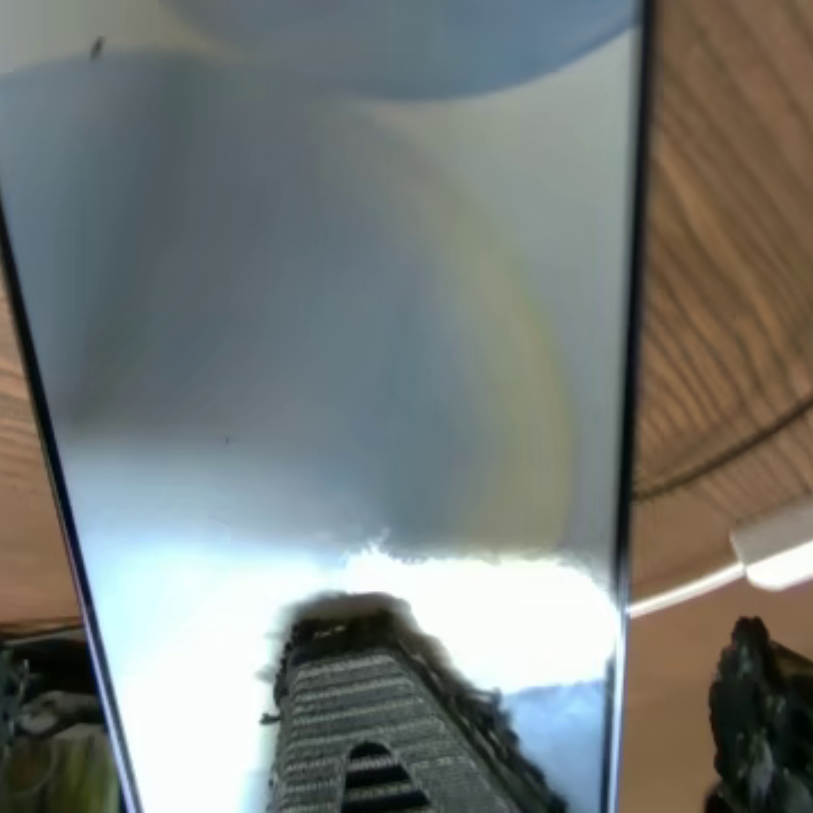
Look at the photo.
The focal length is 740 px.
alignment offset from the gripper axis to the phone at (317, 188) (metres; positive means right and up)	[-0.01, 0.06]
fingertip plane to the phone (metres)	0.01
